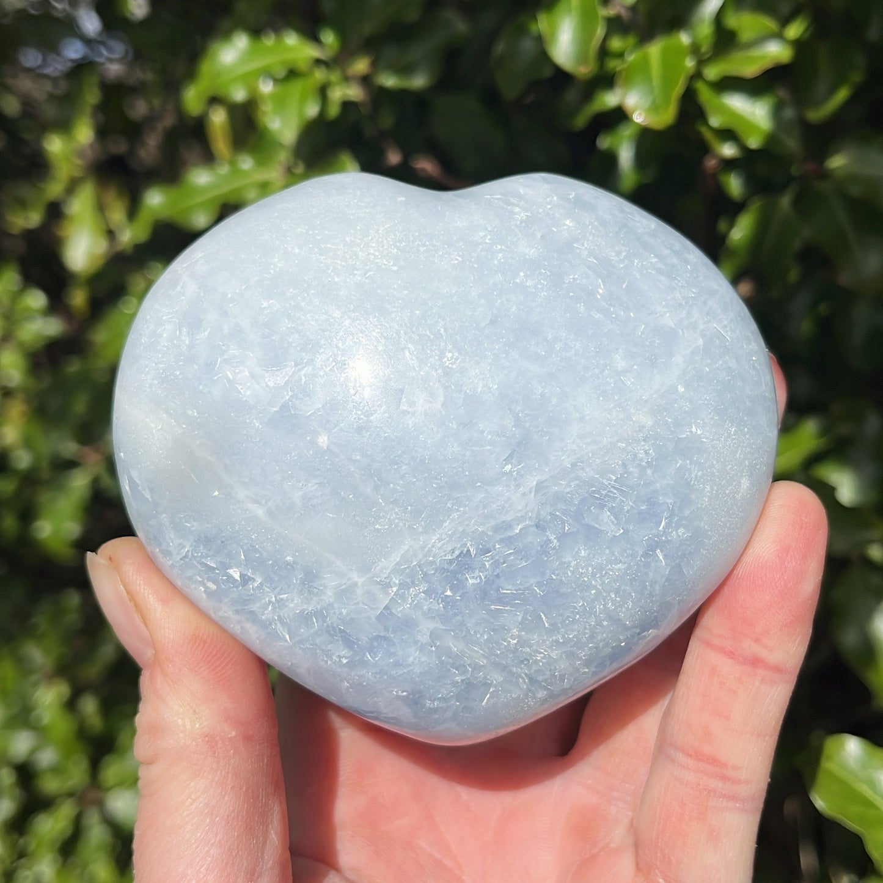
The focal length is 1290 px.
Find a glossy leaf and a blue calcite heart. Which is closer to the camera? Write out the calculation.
Glossy leaf: at (219, 190), depth ~ 24.3 cm
Blue calcite heart: at (442, 439), depth ~ 18.9 cm
Depths: 18.9 < 24.3
Answer: blue calcite heart
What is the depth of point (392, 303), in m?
0.19
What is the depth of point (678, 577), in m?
0.20
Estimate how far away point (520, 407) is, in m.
0.19
